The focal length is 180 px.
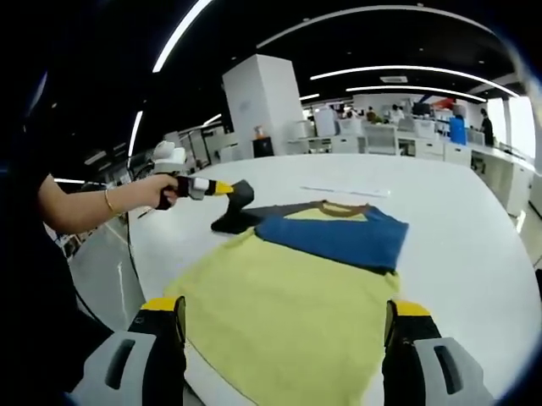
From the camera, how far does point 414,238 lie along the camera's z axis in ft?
0.868

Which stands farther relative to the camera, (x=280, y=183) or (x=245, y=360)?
(x=280, y=183)

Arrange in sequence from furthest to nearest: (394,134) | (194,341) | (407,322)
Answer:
(394,134) > (194,341) > (407,322)

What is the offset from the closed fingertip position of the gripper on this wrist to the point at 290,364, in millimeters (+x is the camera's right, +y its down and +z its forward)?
(-1, 109, 21)

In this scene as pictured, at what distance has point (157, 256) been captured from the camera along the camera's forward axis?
1.328 feet

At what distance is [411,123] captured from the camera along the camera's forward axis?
2527mm

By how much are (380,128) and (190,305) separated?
2404mm

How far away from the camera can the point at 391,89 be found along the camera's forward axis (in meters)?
3.950

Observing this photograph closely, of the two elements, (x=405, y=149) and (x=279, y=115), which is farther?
(x=279, y=115)

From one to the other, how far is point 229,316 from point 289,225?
220 mm

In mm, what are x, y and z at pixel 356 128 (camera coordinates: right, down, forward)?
(985, -1152, 2009)

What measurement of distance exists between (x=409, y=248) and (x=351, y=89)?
648.5 centimetres

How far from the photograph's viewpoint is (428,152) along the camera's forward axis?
1.485 m

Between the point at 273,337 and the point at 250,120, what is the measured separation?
3.361 m

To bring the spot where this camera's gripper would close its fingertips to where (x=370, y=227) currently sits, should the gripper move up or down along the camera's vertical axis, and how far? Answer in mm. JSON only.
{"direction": "up", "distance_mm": 34}

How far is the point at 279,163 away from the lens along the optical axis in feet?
3.475

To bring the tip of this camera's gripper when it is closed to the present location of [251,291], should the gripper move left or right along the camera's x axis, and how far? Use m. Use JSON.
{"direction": "left", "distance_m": 0.056}

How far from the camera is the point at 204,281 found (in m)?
0.295

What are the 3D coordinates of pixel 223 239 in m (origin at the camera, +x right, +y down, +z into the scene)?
(-0.135, 0.055, 0.408)

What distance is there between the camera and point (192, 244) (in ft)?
1.388

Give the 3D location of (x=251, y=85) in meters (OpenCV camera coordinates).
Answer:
(-0.533, -2.343, 2.556)

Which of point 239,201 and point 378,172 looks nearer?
point 239,201

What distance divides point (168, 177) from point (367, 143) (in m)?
2.321

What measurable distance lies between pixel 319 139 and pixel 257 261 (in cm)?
248.1

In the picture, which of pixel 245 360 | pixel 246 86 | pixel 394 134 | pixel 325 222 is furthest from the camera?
pixel 246 86

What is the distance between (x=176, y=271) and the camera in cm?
33.6

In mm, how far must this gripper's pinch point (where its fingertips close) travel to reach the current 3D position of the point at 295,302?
115
